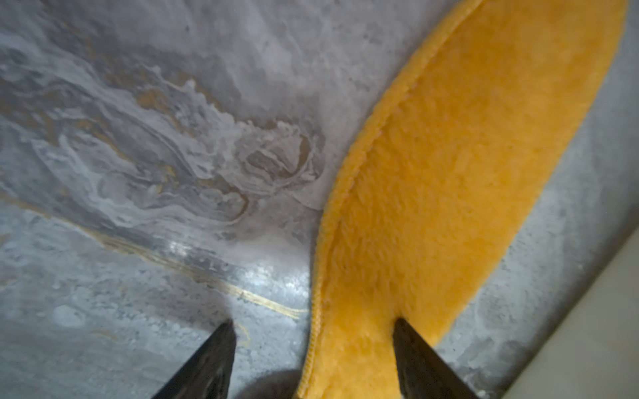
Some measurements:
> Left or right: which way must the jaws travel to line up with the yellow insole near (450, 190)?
right
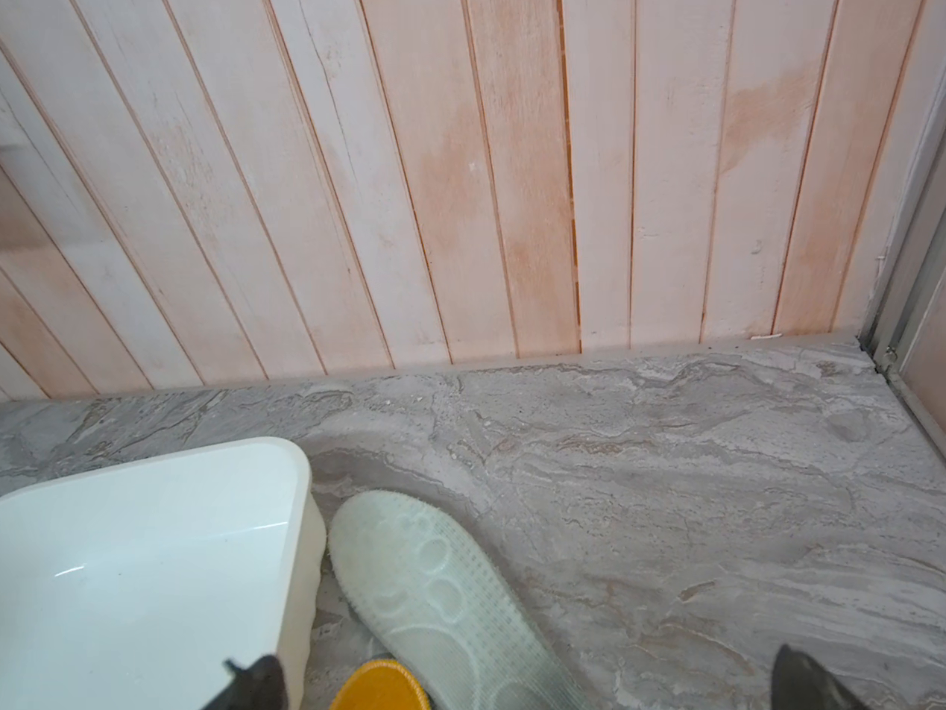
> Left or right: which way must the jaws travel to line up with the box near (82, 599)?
left
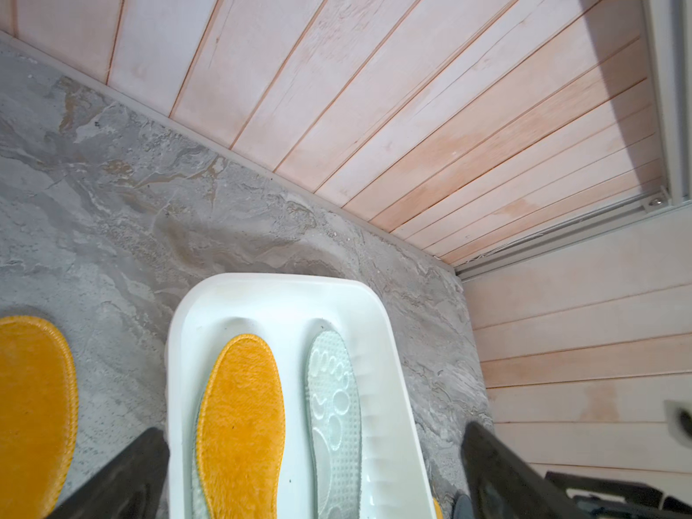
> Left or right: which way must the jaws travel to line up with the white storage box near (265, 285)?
left
